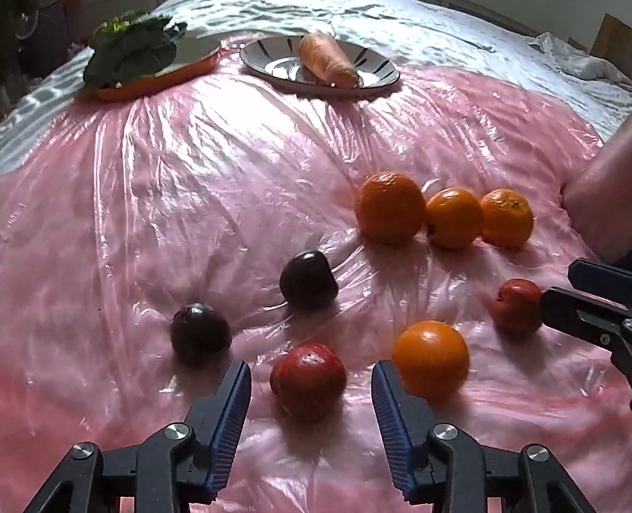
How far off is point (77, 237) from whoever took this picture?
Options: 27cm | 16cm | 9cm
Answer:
16cm
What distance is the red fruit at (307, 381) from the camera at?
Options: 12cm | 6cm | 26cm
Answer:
12cm
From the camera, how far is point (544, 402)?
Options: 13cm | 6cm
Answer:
13cm
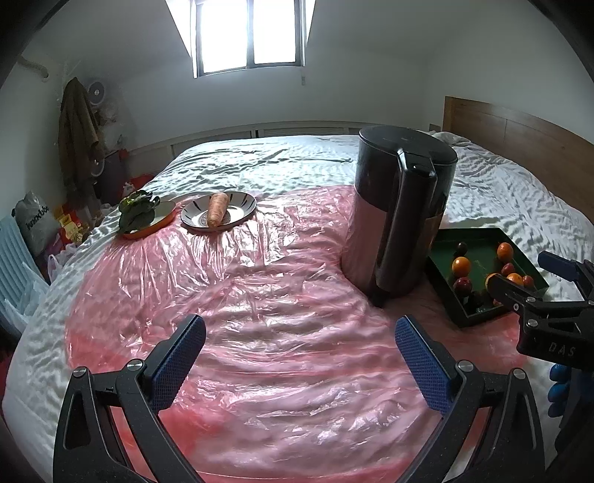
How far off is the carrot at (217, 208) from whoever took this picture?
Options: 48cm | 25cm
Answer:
48cm
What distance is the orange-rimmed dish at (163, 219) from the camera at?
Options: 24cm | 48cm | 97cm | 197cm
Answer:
48cm
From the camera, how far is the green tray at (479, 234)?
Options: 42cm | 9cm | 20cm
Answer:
42cm
